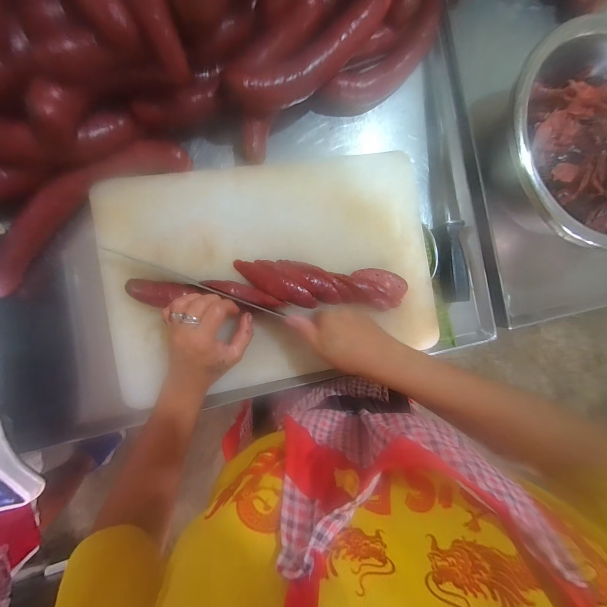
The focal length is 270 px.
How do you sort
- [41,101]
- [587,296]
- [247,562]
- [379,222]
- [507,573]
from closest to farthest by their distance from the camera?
1. [507,573]
2. [247,562]
3. [41,101]
4. [379,222]
5. [587,296]

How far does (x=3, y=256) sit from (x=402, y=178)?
1.737 ft

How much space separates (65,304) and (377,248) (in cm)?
48.0

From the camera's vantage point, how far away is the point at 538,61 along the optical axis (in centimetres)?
32.9

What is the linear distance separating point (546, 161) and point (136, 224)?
54.0cm

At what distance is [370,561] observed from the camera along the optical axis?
0.154 meters

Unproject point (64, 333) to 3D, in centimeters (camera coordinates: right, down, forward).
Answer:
(-36.4, 4.6, 41.6)

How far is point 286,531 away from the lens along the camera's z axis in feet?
0.558

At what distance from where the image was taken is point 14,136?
284mm

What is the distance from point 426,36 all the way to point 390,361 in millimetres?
463

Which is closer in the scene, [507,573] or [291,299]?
[507,573]

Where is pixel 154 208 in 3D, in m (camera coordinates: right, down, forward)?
(-0.195, -0.125, 0.357)

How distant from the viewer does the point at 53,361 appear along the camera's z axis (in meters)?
0.398

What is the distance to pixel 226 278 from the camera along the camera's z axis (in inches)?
14.17

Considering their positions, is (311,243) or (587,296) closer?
(311,243)

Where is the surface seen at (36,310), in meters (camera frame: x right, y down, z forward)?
(-0.371, 0.009, 0.381)

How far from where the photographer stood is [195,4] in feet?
0.889

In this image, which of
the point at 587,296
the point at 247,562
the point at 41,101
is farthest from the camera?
the point at 587,296

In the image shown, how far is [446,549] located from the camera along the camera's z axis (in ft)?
0.522

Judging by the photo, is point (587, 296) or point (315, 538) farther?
point (587, 296)

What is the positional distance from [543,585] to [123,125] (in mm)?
530

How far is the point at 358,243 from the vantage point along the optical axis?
0.391 meters

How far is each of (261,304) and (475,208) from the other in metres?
0.359
